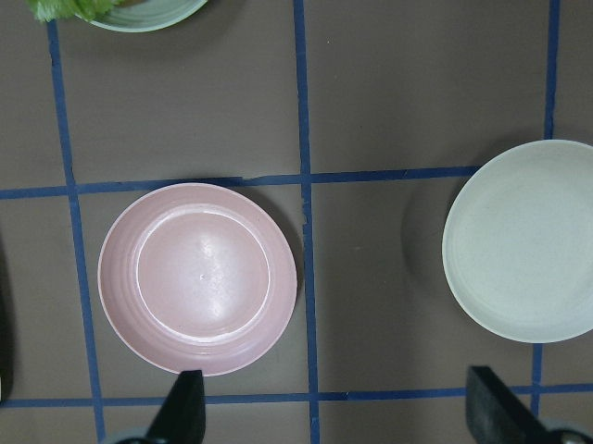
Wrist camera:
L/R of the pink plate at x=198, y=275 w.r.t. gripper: left
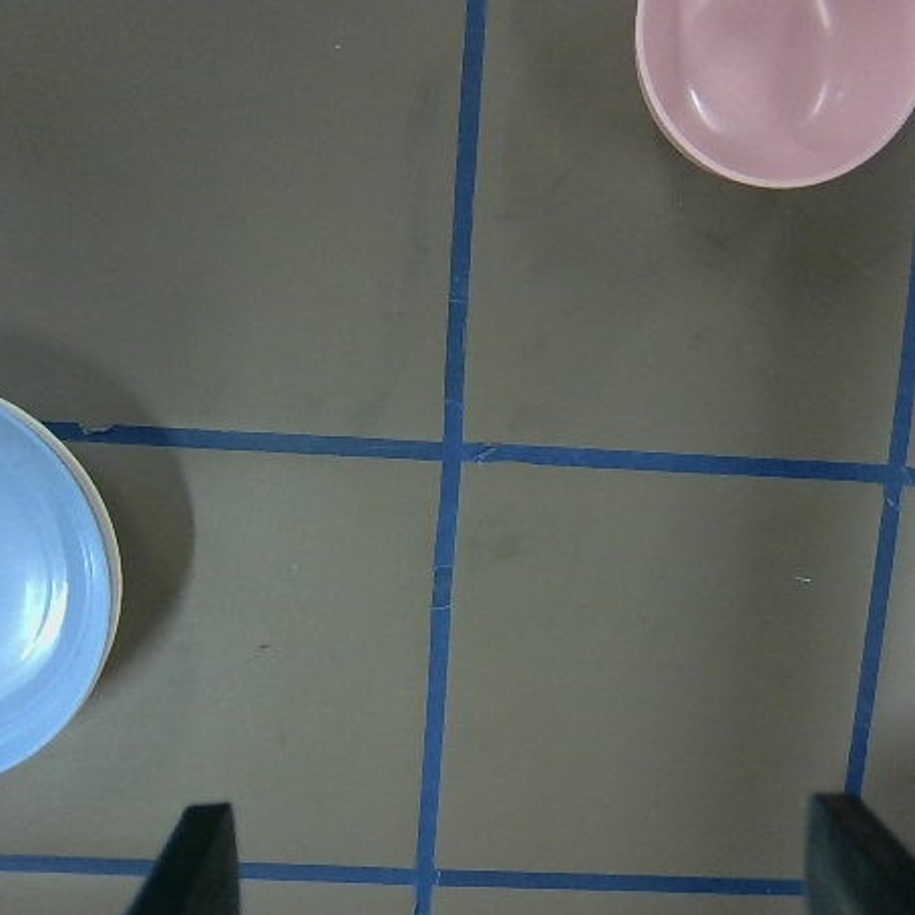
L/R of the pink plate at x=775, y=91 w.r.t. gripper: right
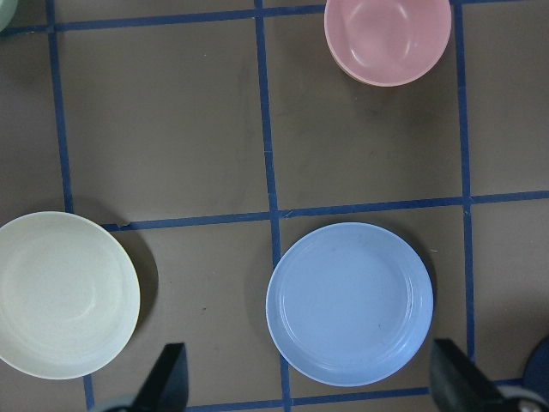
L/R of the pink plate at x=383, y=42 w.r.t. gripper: right
